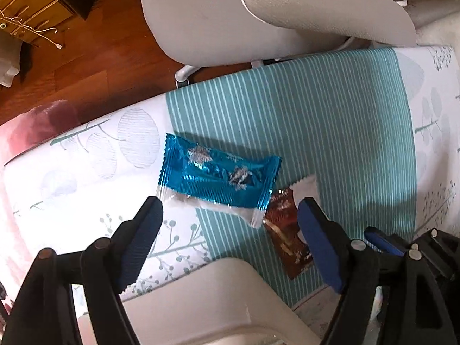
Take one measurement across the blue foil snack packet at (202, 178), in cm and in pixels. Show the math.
True size ≈ 7.6 cm
Endpoints: (161, 170), (271, 192)
Apparent size = sqrt((271 - 161)^2 + (192 - 170)^2) = 112 px
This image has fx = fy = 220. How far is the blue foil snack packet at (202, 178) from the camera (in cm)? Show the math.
Distance from the camera = focal length * true size / apparent size = 220 * 7.6 / 112 = 14.9 cm
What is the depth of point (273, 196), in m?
0.153
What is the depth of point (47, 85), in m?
0.746
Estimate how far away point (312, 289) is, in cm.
16.1
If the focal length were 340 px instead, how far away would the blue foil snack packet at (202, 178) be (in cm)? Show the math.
Distance from the camera = focal length * true size / apparent size = 340 * 7.6 / 112 = 23.1 cm
